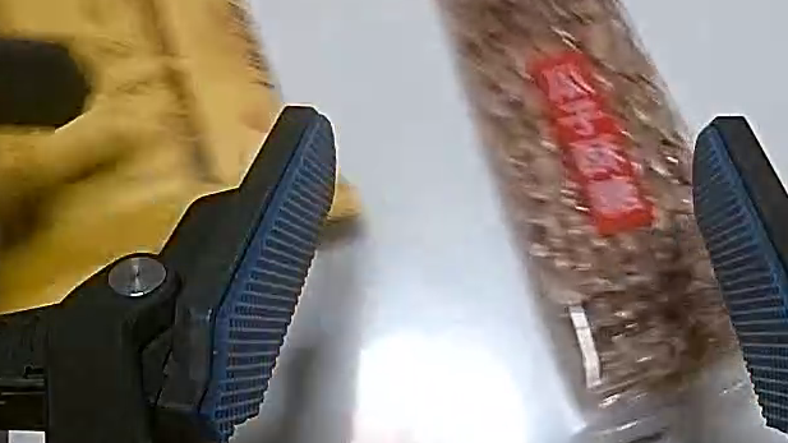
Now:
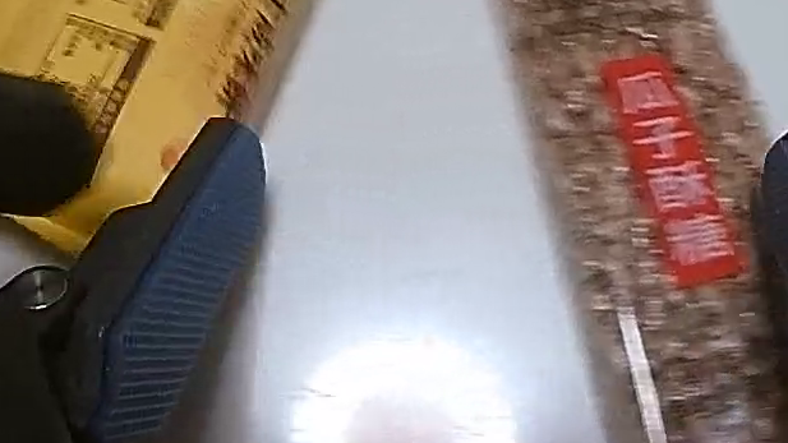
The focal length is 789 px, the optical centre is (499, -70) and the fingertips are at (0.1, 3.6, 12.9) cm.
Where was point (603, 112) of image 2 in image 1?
[533, 100]
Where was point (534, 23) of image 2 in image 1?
[474, 30]
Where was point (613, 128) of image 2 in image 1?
[542, 112]
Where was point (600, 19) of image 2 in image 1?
[529, 25]
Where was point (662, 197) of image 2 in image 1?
[584, 164]
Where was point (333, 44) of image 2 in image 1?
[310, 56]
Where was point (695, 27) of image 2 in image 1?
[609, 25]
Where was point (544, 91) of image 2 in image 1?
[485, 85]
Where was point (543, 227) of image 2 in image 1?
[490, 193]
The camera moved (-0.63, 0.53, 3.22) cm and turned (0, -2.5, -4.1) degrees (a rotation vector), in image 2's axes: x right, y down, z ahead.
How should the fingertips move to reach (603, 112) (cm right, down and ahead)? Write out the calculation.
Same point in image 1: (533, 100)
Lens distortion: small
Without the rotation = (533, 100) rotated by (0, 2.5, 4.1) degrees = (555, 104)
Shift in x = 555 - 603 = -48 px
Pixels from centre = 555 - 499 = 56 px
Depth = (focal length · move right - pixels from centre · move ahead) / shift = (789 · (-0.63) - 56 · 3.22) / (-48) = (-497.07 - 180.32) / (-48) = -677.39 / (-48) = 14.1 cm
Right of the camera ≈ 1.9 cm
Down from the camera ≈ 3.4 cm
Offset = (right, down, depth) - fingertips = (1.9, 3.4, 14.1) - (0.1, 3.6, 12.9) = (1.8, -0.2, 1.2) cm
Would closing now pinch that exact spot? maybe
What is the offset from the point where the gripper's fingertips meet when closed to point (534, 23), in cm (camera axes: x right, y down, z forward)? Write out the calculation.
Same point in image 1: (474, 30)
Lens distortion: small
Without the rotation = (474, 30) rotated by (0, 2.5, 4.1) degrees = (501, 29)
Shift in x = 501 - 534 = -33 px
Pixels from centre = 501 - 499 = 2 px
Depth = (focal length · move right - pixels from centre · move ahead) / shift = (789 · (-0.63) - 2 · 3.22) / (-33) = (-497.07 - 6.44) / (-33) = -503.51 / (-33) = 15.3 cm
Right of the camera = (x - centre x) · depth / focal length = (534 - 499) · 15.3 / 789 = 0.7 cm
Down from the camera = (y - centre y) · depth / focal length = (23 - (-70)) · 15.3 / 789 = 1.8 cm
Offset = (right, down, depth) - fingertips = (0.7, 1.8, 15.3) - (0.1, 3.6, 12.9) = (0.6, -1.8, 2.4) cm
Would closing now pinch that exact spot? no
